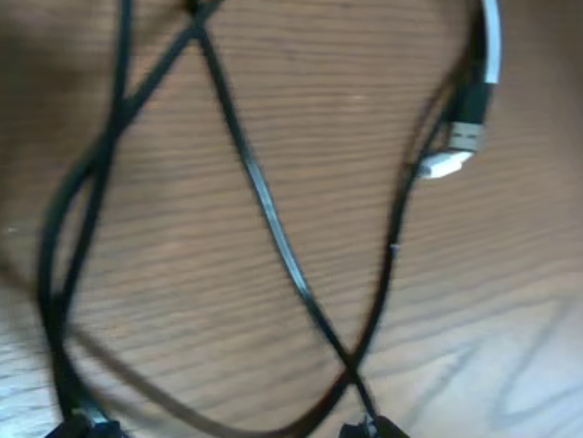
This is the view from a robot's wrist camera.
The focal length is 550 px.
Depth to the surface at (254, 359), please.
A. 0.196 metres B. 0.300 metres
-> A. 0.196 metres
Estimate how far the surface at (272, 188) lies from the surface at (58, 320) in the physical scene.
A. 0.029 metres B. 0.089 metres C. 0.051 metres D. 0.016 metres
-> B. 0.089 metres
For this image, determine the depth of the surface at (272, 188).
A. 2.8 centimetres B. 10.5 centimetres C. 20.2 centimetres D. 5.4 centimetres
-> C. 20.2 centimetres
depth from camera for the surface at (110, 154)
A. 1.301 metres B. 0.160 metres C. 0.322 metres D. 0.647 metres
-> B. 0.160 metres
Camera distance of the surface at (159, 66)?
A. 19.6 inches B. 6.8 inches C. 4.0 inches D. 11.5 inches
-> B. 6.8 inches
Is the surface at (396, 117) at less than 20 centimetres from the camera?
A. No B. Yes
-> A. No
